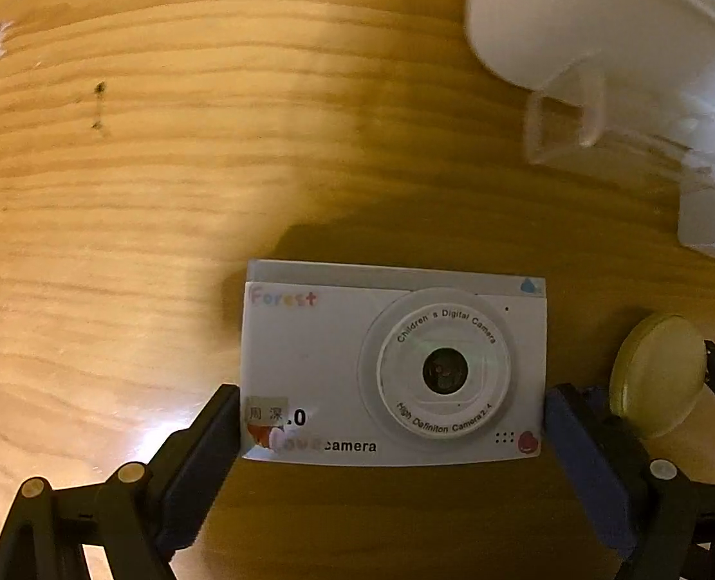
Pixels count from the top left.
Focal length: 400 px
How much distance separates the camera from the wooden table at pixel x=165, y=173, in meters? Roughly is fine. Number only. Answer: 0.12
Report the depth value at the tin at pixel x=659, y=375. Use meters. Roughly is fine. Number only. Answer: 0.11
Seen from the camera, which is farther off, the spot at x=647, y=20 or the spot at x=186, y=82? Answer: spot at x=186, y=82
